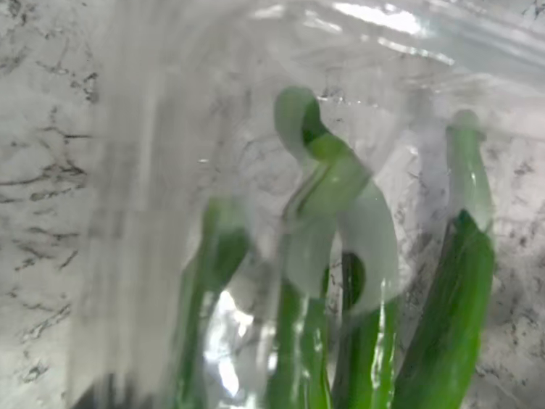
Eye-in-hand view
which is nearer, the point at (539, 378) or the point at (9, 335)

The point at (9, 335) sits closer.

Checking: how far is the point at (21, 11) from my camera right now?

About 137mm from the camera.

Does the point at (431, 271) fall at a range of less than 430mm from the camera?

Yes

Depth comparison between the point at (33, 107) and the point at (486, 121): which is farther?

The point at (486, 121) is the farther one.

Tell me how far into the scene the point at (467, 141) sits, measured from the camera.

The point at (467, 141) sits about 166mm away.

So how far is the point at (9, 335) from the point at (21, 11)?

roughly 82mm

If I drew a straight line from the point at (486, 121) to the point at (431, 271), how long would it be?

They're about 55mm apart.

